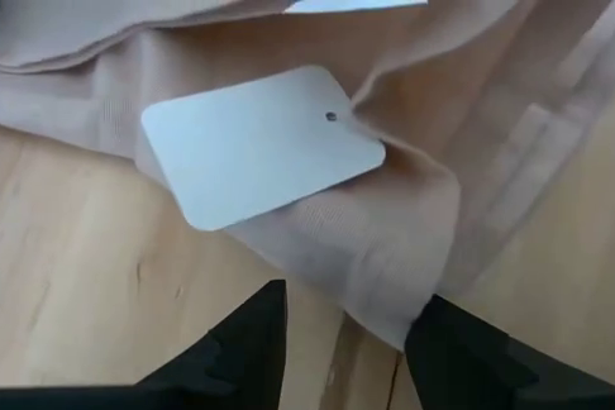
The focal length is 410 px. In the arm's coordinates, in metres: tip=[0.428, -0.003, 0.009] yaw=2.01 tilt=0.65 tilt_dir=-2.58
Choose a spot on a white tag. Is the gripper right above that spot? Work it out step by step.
White tag: pixel (261, 143)
Going straight down, the gripper lands at: (345, 299)
Error right in the picture ≈ -0.020 m
Error up in the picture ≈ 0.036 m
Picture right, in the arm's axes = (cos(yaw), sin(yaw)) = (cos(2.01), sin(2.01)) = (-0.425, 0.905)
Picture up, in the arm's axes = (-sin(yaw), cos(yaw)) = (-0.905, -0.425)
Move = error right × picture right + error up × picture up = -0.020 × (-0.425, 0.905) + 0.036 × (-0.905, -0.425) = (-0.024, -0.033) m
Target = tip + move = (0.428, -0.003) + (-0.024, -0.033) = (0.404, -0.036) m
Distance to move = √((-0.024)² + (-0.033)²) = 0.041 m
Lined up (within 0.02 m)? 0.041 ≥ 0.02, so no
